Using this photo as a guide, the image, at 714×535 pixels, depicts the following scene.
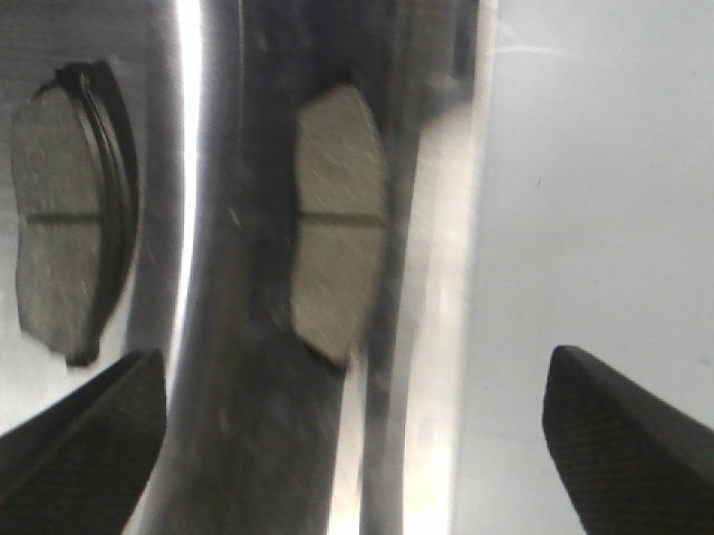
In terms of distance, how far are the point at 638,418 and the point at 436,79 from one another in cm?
16.6

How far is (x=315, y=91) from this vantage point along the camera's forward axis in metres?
0.22

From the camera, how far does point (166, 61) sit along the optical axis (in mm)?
227

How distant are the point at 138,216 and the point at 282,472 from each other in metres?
0.12

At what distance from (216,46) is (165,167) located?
53 millimetres

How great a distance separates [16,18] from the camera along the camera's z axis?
22.9 centimetres

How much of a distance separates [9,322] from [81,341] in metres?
0.04

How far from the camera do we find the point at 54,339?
22.7 cm

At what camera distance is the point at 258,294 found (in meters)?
0.23

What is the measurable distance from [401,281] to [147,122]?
0.401ft

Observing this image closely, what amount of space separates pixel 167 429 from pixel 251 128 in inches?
5.03

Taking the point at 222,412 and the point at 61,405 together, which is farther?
the point at 222,412

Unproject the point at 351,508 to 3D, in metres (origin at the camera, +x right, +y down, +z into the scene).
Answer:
(-0.003, 0.107, 0.231)

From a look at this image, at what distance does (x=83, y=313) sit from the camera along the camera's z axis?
223 mm

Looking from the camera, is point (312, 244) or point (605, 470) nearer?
point (605, 470)

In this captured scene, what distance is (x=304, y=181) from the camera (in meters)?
0.22

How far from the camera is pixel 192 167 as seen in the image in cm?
22.9

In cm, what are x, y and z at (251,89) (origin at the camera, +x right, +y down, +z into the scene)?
(-4.4, -6.5, 22.3)

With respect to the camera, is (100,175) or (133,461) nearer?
(133,461)

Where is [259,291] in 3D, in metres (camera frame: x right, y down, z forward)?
(-0.041, 0.017, 0.227)

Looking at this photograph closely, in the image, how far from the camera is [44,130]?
219 millimetres
